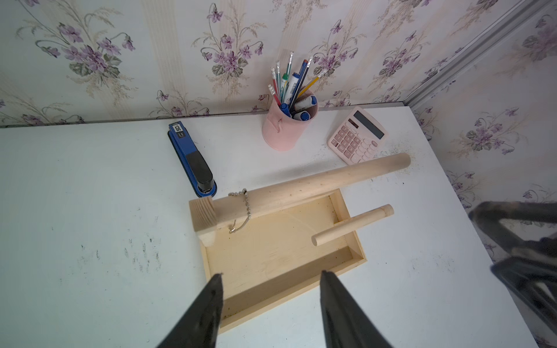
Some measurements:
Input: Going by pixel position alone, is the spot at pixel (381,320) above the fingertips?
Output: No.
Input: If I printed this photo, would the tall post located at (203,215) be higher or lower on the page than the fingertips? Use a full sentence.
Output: The tall post located at (203,215) is higher in the photo.
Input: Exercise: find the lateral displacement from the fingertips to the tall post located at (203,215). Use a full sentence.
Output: The side-to-side move that centers the gripper on the tall post located at (203,215) is 5.0 cm to the left.
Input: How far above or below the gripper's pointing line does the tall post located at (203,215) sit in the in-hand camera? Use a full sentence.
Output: Aligning the fingers with the tall post located at (203,215), as seen in the wrist camera, takes a vertical move of 0.1 cm up.
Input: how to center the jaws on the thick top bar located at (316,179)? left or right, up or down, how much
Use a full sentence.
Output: To face the thick top bar located at (316,179) head-on, the hand should translate 3.9 cm to the right and 0.1 cm up.
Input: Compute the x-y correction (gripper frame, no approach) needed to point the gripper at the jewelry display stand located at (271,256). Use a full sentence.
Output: Aligning the claw with the jewelry display stand located at (271,256) in the gripper frame takes 0.6 cm to the left and 22.0 cm down.
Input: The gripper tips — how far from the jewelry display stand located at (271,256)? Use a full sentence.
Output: From the fingertips, the distance to the jewelry display stand located at (271,256) comes to 30.1 cm.
